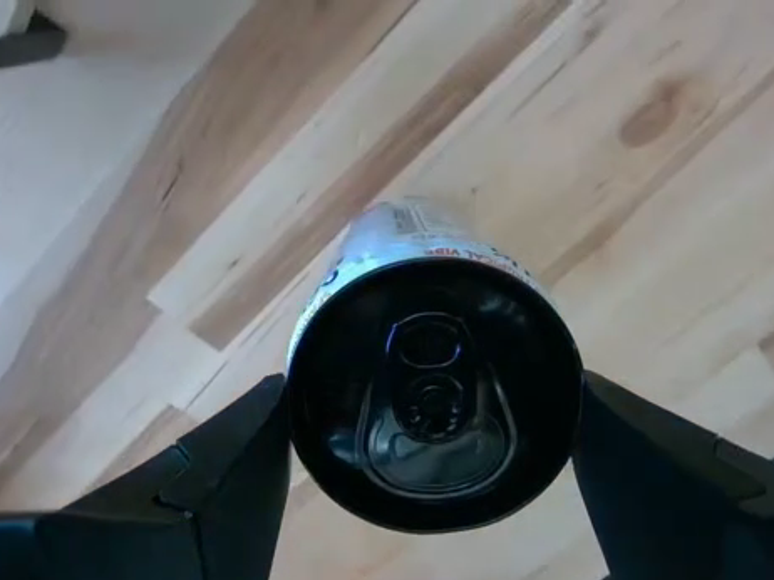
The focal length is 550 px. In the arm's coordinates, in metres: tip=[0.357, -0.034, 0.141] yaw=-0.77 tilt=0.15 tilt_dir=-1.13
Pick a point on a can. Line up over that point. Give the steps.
Can: at (434, 386)
Where the gripper would land: (430, 402)
Gap right in the picture ≈ -0.002 m
Gap up in the picture ≈ 0.011 m
Picture right, in the arm's axes = (cos(yaw), sin(yaw)) = (cos(-0.77), sin(-0.77)) = (0.718, -0.696)
Picture up, in the arm's axes = (-sin(yaw), cos(yaw)) = (0.696, 0.718)
Move = gap right * picture right + gap up * picture up = -0.002 * (0.718, -0.696) + 0.011 * (0.696, 0.718) = (0.006, 0.009) m
Target = tip + move = (0.357, -0.034) + (0.006, 0.009) = (0.363, -0.025) m
Distance to move = sqrt(0.006^2 + 0.009^2) = 0.011 m
Lined up already (within 0.02 m)? 0.011 < 0.02, so yes
